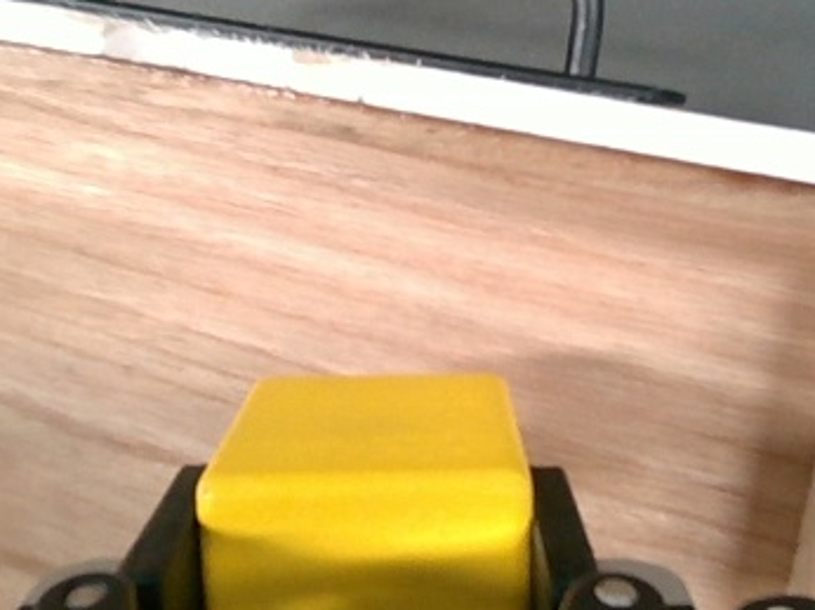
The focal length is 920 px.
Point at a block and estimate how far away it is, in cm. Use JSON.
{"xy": [363, 500], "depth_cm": 13.3}
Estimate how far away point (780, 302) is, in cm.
22.9
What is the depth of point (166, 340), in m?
0.261
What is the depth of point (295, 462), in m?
0.140
